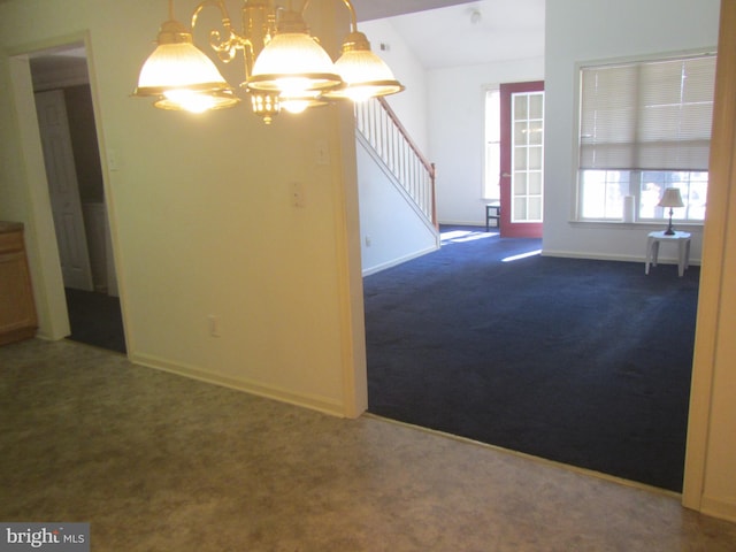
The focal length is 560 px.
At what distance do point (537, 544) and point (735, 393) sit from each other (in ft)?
2.87

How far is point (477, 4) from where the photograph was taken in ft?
25.0

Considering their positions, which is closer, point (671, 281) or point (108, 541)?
point (108, 541)

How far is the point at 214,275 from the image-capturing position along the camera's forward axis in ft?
10.9

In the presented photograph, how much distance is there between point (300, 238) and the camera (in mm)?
2914

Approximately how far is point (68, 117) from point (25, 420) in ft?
12.0

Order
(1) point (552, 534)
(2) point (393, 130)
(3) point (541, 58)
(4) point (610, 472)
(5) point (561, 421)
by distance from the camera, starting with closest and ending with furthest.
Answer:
(1) point (552, 534) → (4) point (610, 472) → (5) point (561, 421) → (2) point (393, 130) → (3) point (541, 58)

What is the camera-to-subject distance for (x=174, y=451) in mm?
2711

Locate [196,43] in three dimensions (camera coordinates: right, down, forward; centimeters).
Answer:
(-91, -123, 297)

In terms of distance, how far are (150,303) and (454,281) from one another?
3198 millimetres

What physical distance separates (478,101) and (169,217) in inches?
270

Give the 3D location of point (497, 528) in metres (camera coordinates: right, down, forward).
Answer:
(0.47, 0.93, 2.06)

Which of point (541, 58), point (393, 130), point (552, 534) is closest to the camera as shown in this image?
point (552, 534)

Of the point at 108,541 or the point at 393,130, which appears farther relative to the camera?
the point at 393,130

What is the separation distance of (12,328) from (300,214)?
9.43 ft

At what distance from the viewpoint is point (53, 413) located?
10.4 ft

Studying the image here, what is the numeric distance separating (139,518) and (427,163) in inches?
244

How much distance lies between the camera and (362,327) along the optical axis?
2.96 meters

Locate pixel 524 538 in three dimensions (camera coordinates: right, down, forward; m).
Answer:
(0.56, 0.93, 2.00)

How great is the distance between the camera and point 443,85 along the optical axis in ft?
30.7

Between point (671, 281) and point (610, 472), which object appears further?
point (671, 281)

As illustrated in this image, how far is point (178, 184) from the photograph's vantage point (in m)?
3.31

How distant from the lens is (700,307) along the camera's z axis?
6.56 ft
